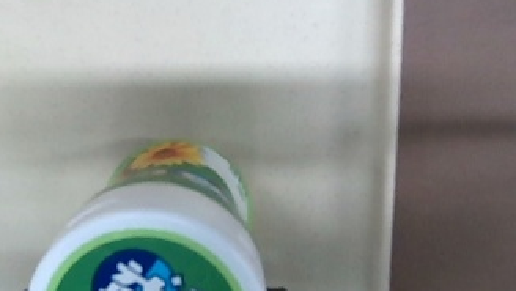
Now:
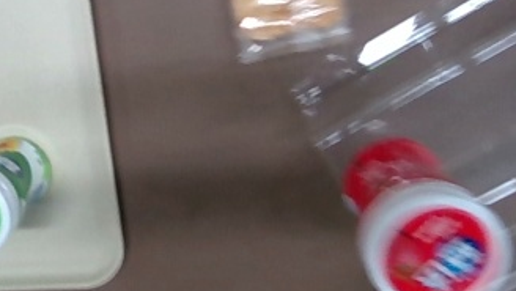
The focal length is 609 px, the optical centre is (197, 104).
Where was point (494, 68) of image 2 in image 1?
out of view
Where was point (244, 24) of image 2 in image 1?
out of view
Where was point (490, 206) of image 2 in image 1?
out of view
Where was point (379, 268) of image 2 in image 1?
out of view
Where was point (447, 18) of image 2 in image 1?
out of view
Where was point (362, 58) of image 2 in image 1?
out of view
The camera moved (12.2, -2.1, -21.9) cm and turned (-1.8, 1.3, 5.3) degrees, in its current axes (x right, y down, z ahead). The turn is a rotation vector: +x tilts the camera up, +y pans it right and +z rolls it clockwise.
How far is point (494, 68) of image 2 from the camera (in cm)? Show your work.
In image 1: out of view, so can't triangulate
Depth ~ 39.2 cm
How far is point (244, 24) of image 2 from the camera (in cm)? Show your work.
In image 1: out of view, so can't triangulate
Depth ~ 34.8 cm
